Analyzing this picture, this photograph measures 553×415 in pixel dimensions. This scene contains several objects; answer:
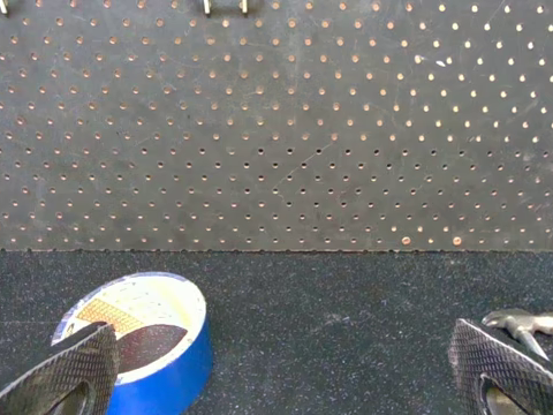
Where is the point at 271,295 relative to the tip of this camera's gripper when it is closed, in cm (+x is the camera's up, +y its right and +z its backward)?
(-4.5, -0.7, -22.7)

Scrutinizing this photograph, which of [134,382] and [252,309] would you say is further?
[252,309]

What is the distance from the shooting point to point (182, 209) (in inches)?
14.26

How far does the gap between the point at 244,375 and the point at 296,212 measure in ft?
0.52

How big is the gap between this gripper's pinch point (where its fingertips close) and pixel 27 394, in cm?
5.7

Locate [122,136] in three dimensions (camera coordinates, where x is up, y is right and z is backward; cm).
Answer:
(6.2, -13.5, -33.4)

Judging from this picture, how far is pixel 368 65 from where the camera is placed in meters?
0.31

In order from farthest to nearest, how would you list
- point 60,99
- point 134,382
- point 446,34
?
point 60,99
point 446,34
point 134,382

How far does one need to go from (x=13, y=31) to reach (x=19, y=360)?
250mm

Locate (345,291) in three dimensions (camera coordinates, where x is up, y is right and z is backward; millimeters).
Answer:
(-73, 60, -329)

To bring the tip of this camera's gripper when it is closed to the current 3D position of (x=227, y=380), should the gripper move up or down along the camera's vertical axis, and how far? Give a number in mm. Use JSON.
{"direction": "down", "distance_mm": 86}

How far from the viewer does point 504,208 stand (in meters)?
0.36

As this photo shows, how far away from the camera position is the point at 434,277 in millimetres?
345

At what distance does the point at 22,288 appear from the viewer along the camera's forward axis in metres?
0.34

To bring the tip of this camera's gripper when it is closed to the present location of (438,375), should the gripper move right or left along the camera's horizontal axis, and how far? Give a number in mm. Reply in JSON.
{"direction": "right", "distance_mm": 109}

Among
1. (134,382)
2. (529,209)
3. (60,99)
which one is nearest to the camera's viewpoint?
(134,382)

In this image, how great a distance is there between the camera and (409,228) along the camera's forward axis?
369 millimetres

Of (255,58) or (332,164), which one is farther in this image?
(332,164)

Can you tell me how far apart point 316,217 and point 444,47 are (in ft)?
0.59

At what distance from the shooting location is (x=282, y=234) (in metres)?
0.37

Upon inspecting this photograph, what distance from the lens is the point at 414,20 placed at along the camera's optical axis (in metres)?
0.29

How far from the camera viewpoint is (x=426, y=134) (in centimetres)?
33.1

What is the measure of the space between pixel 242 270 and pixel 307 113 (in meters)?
0.15

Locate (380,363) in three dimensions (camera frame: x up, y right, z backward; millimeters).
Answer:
(-110, 74, -263)

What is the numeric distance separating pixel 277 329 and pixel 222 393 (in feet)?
0.21

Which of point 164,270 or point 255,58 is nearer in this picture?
point 255,58

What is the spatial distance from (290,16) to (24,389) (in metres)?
0.30
